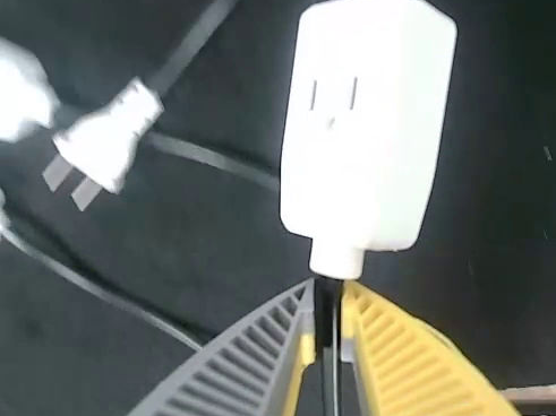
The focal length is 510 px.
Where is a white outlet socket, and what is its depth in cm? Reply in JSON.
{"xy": [365, 119], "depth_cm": 11.1}
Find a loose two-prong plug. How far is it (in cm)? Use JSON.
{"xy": [96, 153], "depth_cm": 20.6}
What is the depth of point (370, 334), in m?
0.108
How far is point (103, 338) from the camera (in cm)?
24.7
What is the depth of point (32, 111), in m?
0.199
